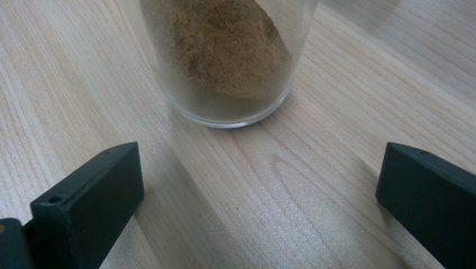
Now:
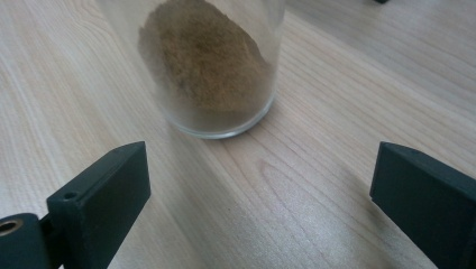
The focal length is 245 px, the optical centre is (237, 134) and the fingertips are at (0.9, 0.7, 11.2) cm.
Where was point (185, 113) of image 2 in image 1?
[195, 97]
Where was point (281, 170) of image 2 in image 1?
[295, 167]
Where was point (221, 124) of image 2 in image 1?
[233, 113]
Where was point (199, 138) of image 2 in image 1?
[205, 126]
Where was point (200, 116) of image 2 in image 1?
[212, 101]
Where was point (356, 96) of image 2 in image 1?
[377, 90]
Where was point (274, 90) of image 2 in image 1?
[293, 78]
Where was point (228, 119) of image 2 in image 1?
[242, 107]
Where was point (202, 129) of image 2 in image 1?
[211, 116]
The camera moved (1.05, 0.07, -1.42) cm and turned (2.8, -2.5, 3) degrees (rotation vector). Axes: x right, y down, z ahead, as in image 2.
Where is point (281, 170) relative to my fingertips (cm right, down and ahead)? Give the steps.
Match in image 1: (295, 167)
Lens distortion: small
Without the rotation = (295, 167) rotated by (-2.8, 2.5, -3) degrees = (309, 176)
Shift in x = 309 - 281 = 28 px
Pixels from centre = 309 - 237 = 72 px
Depth = (focal length * move right - pixels from centre * move ahead) / shift = (245 * 1.05 - 72 * (-1.42)) / 28 = (257.25 - (-102.24)) / 28 = 359.49 / 28 = 12.8 cm
Right of the camera = (x - centre x) * depth / focal length = (281 - 237) * 12.8 / 245 = 2.3 cm
Down from the camera = (y - centre y) * depth / focal length = (170 - 134) * 12.8 / 245 = 1.9 cm
Offset = (right, down, depth) - fingertips = (2.3, 1.9, 12.8) - (0.9, 0.7, 11.2) = (1.4, 1.2, 1.6) cm
Between the fingers? maybe
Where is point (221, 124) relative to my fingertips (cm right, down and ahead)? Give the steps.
Match in image 1: (233, 113)
Lens distortion: small
Without the rotation = (233, 113) rotated by (-2.8, 2.5, -3) degrees = (243, 125)
Shift in x = 243 - 221 = 22 px
Pixels from centre = 243 - 237 = 6 px
Depth = (focal length * move right - pixels from centre * move ahead) / shift = (245 * 1.05 - 6 * (-1.42)) / 22 = (257.25 - (-8.52)) / 22 = 265.77 / 22 = 12.1 cm
Right of the camera = (x - centre x) * depth / focal length = (221 - 237) * 12.1 / 245 = -0.8 cm
Down from the camera = (y - centre y) * depth / focal length = (124 - 134) * 12.1 / 245 = -0.5 cm
Offset = (right, down, depth) - fingertips = (-0.8, -0.5, 12.1) - (0.9, 0.7, 11.2) = (-1.7, -1.2, 0.9) cm
Between the fingers? maybe
